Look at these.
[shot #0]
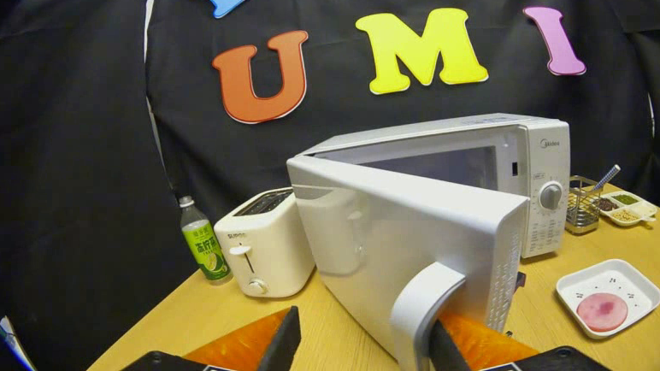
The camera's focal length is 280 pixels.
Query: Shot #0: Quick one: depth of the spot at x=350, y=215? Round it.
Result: About 22 cm.
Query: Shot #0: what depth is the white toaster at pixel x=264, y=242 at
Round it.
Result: About 38 cm.
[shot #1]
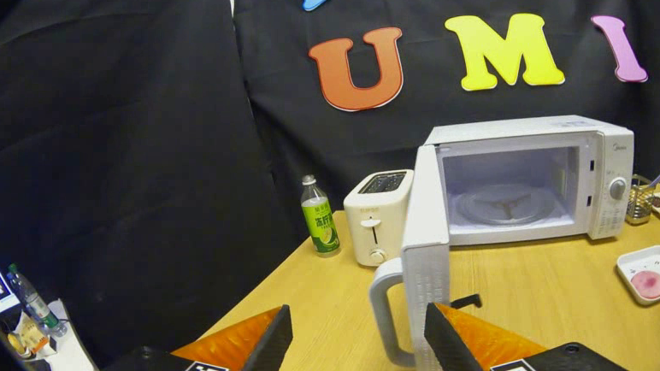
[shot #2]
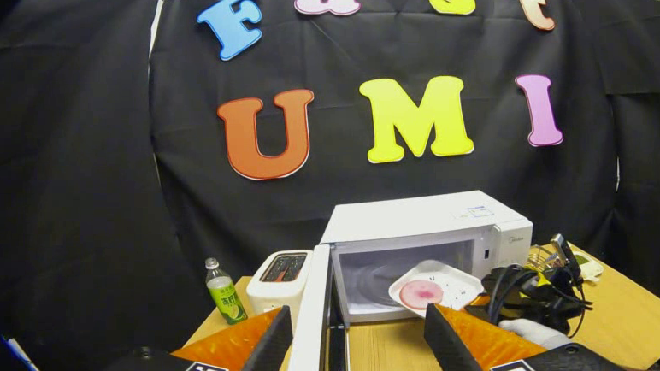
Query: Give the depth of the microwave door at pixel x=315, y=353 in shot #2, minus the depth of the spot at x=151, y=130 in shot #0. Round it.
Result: -53 cm.
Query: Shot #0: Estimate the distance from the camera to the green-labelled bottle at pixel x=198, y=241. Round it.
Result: About 45 cm.
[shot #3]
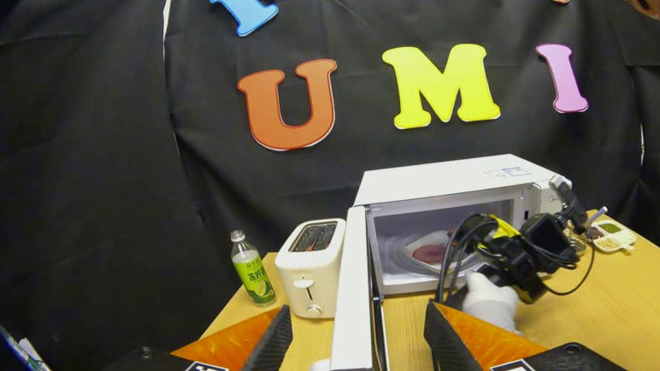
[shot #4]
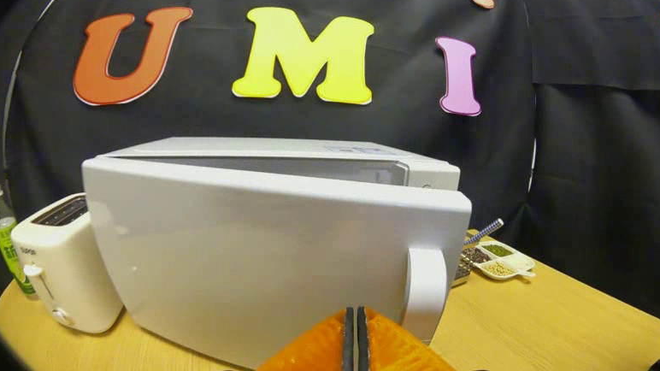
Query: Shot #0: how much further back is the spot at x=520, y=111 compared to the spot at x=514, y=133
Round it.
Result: About 30 cm.
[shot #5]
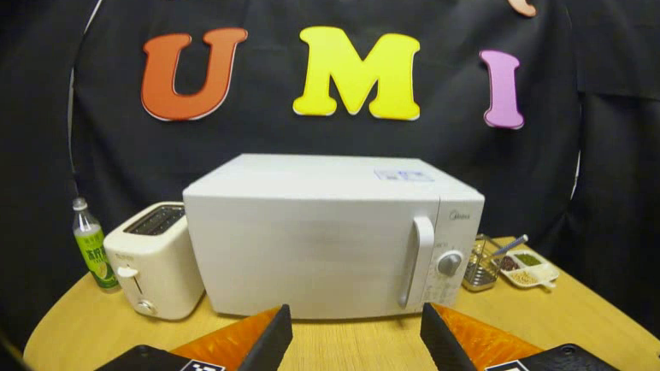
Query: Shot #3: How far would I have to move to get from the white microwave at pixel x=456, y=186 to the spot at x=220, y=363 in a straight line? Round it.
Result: About 44 cm.
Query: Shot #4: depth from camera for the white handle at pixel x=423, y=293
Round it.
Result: About 13 cm.
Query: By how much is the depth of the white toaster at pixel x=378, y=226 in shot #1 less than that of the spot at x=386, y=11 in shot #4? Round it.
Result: 17 cm.
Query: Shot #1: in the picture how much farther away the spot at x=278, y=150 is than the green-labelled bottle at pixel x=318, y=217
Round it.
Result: About 36 cm.
